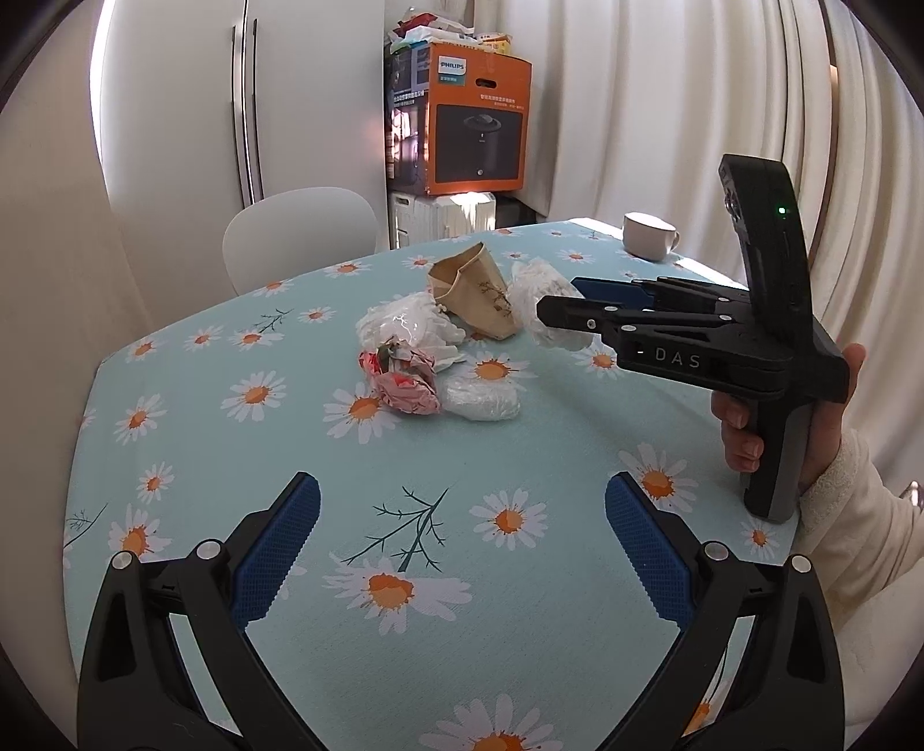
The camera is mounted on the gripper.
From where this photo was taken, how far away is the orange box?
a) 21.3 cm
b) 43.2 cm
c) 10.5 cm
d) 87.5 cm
d
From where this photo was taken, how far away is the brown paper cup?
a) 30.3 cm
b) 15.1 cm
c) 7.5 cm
a
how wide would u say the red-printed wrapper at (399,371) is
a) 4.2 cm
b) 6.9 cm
a
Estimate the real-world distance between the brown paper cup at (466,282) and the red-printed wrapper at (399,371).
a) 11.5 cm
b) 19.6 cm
a
